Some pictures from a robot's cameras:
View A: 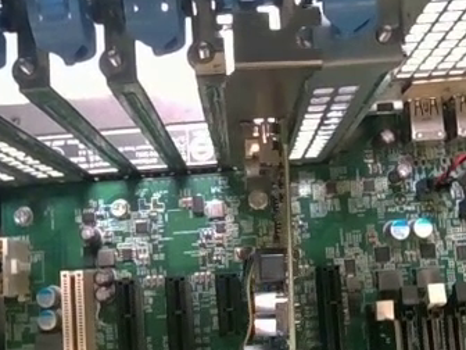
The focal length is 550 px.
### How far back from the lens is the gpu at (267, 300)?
~6.5 in.

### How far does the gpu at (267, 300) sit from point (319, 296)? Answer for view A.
~2.4 in.

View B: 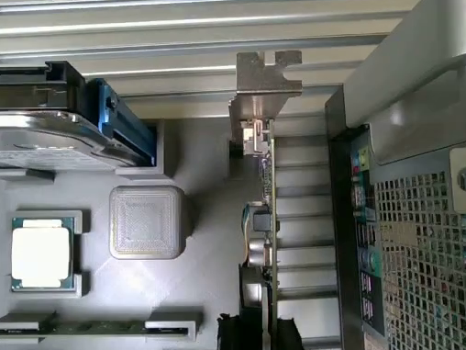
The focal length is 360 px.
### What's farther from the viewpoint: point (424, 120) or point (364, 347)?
Point (364, 347).

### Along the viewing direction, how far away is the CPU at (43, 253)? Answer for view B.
~10.2 in.

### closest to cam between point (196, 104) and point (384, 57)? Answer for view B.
Point (384, 57).

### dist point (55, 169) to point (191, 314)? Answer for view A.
~3.1 in.

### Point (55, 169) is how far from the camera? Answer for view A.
~8.3 in.

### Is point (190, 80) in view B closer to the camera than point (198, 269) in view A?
No.

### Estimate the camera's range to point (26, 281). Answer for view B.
~10.2 in.

